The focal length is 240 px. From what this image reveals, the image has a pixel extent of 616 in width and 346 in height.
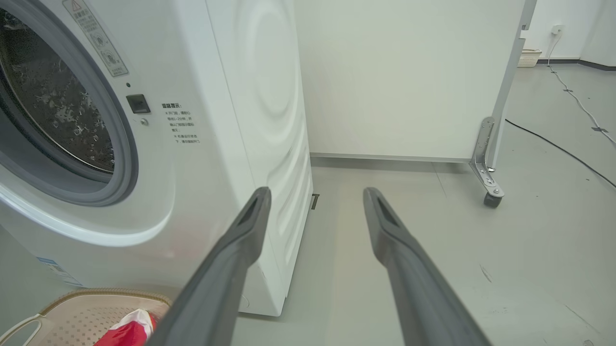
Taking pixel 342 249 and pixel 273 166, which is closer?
pixel 273 166

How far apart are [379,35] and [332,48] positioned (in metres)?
0.137

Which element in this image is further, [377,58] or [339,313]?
[377,58]

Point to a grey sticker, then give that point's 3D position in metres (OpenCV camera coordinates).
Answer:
(94, 36), at (-0.223, -0.161, 0.235)

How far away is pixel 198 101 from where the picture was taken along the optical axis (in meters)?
0.242

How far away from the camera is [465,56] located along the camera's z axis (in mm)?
649

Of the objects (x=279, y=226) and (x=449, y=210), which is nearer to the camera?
(x=279, y=226)

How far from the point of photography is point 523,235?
62.7 centimetres

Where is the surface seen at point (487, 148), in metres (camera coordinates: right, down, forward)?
(0.615, -0.143, 0.789)

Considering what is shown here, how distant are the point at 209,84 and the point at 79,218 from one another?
1.307 feet

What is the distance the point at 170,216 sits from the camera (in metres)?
0.348

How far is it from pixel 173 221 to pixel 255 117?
0.202m

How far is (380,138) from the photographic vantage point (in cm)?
84.6

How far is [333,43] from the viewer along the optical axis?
701 mm

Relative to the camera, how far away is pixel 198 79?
0.760ft

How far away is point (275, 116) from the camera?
44.3cm

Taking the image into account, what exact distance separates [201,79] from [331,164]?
83.9 centimetres

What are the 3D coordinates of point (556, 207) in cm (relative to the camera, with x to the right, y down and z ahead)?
(76.9, 5.4, 69.2)
